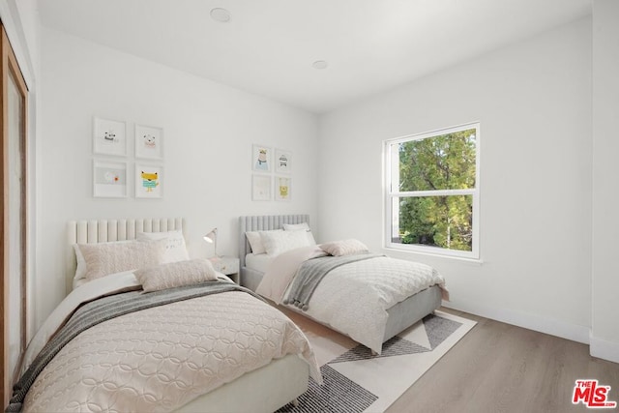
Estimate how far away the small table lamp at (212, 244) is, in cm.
338.7
